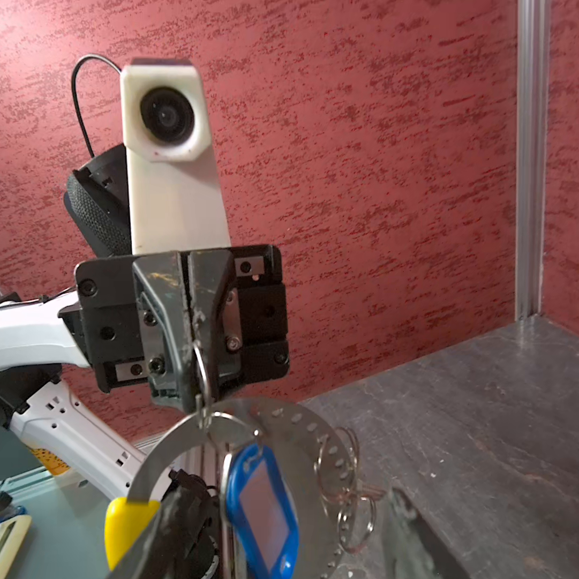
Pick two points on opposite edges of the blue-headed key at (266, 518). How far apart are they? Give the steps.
Physical span ~ 1.6 cm
Endpoints: (235, 530), (293, 509)
Span in the image = sqrt((293 - 235)**2 + (530 - 509)**2) = 62 px
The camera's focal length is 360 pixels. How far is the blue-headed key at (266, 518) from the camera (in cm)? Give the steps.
Distance from the camera = focal length * physical span / span in the image = 360 * 1.6 / 62 = 9.3 cm
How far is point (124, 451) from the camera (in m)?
0.459
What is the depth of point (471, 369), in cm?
70.8
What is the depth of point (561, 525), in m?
0.442
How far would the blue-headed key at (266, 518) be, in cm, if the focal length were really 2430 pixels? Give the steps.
Distance from the camera = focal length * physical span / span in the image = 2430 * 1.6 / 62 = 62.7 cm
